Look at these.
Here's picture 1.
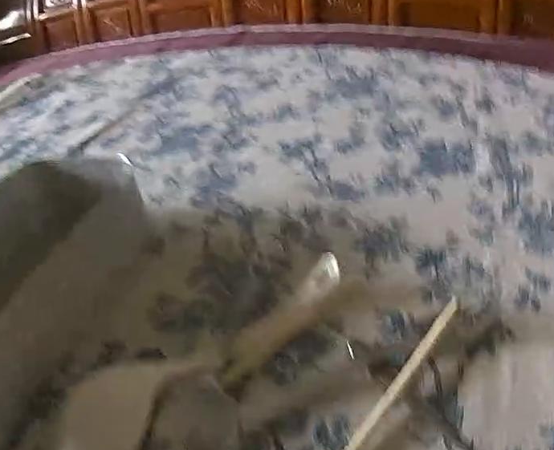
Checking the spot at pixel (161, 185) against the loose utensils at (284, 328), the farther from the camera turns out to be the spot at pixel (161, 185).
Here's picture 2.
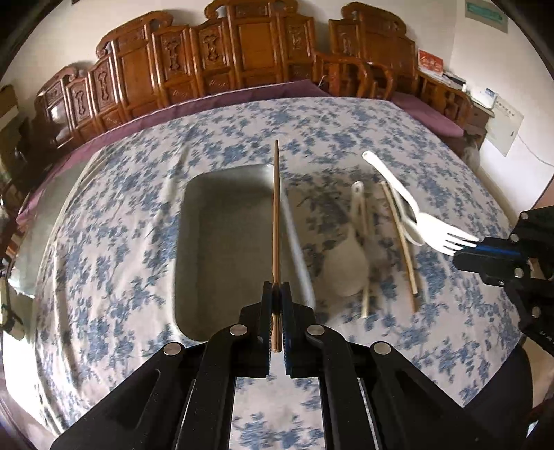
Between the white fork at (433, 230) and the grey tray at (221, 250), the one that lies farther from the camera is the grey tray.
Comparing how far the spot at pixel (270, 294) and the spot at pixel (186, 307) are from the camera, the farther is the spot at pixel (186, 307).
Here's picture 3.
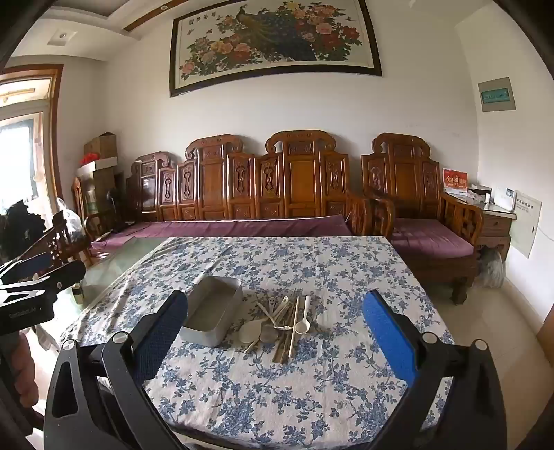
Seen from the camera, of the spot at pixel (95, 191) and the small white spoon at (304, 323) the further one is the spot at pixel (95, 191).
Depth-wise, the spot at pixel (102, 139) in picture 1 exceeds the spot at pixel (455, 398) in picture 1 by 0.279 metres.
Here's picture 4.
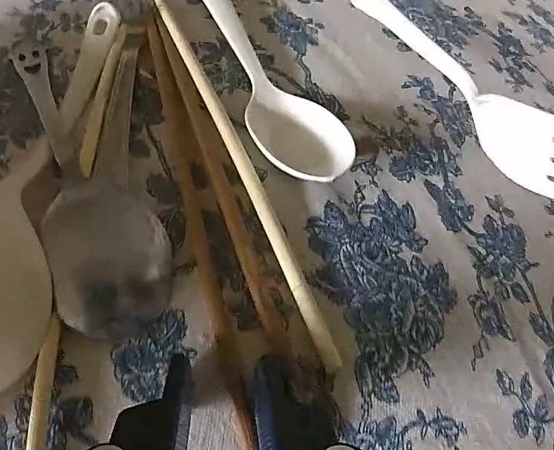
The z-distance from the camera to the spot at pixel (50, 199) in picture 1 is 0.354 metres.
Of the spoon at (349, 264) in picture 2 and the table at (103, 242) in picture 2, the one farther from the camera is the table.
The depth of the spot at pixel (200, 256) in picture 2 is 0.256 metres.
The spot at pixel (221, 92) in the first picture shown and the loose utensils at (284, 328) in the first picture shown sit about 0.364 metres from each other.
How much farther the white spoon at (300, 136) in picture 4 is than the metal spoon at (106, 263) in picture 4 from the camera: 0.038 metres.
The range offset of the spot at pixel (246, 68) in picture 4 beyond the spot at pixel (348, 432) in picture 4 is 0.066 metres.
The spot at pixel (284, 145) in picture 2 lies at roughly 0.391 metres from the camera.
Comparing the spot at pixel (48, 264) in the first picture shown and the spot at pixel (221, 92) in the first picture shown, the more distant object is the spot at pixel (221, 92) in the first picture shown.
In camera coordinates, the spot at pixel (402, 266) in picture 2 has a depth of 0.238 metres.
